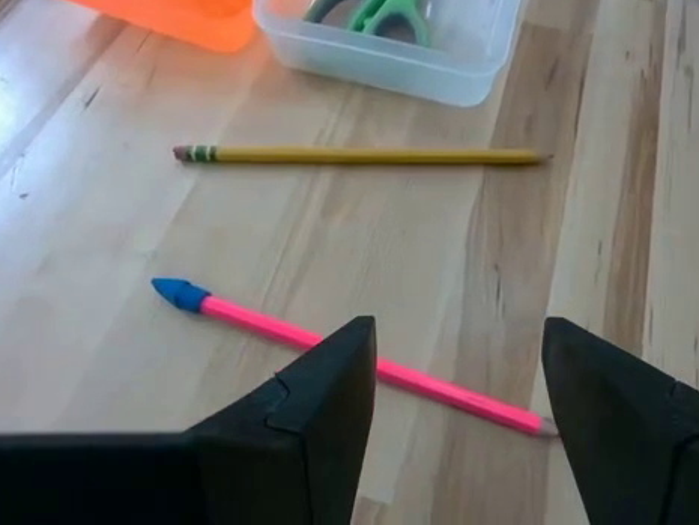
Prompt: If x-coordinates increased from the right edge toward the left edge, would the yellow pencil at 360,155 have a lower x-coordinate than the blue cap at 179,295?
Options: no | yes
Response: yes

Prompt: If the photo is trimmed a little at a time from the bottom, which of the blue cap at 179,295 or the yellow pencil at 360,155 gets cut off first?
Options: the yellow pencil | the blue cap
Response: the blue cap

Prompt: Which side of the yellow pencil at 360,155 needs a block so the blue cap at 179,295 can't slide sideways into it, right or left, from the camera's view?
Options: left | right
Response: left

